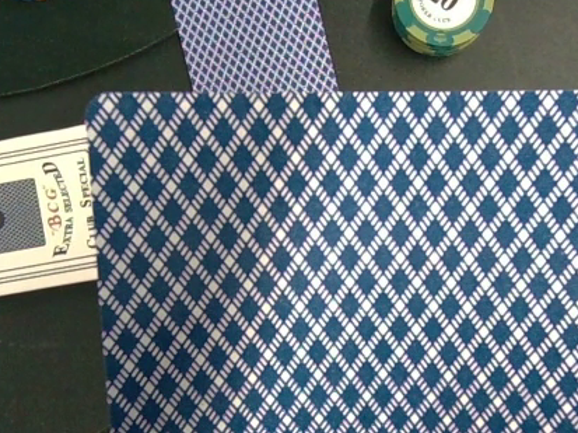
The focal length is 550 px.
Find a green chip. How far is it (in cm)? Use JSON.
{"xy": [444, 2], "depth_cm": 22.1}
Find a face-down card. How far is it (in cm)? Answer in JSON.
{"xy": [252, 34], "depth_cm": 24.2}
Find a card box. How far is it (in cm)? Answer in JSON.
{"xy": [14, 215], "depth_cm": 22.8}
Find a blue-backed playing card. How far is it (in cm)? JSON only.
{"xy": [356, 335], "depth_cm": 6.8}
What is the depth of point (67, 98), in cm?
24.6
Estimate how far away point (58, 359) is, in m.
0.248
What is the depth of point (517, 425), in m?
0.070
